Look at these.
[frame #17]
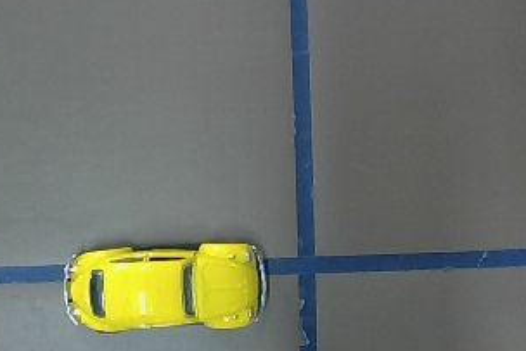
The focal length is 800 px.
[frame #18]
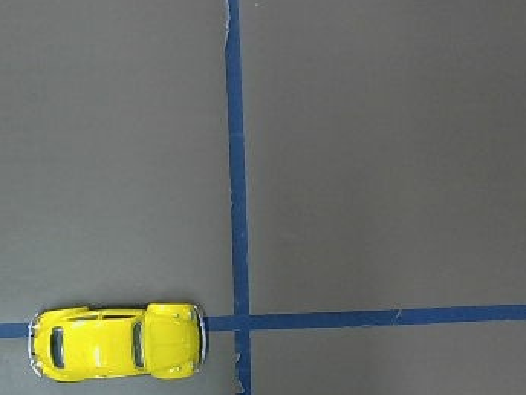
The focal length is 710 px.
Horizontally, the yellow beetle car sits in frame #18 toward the left.
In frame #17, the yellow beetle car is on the left.
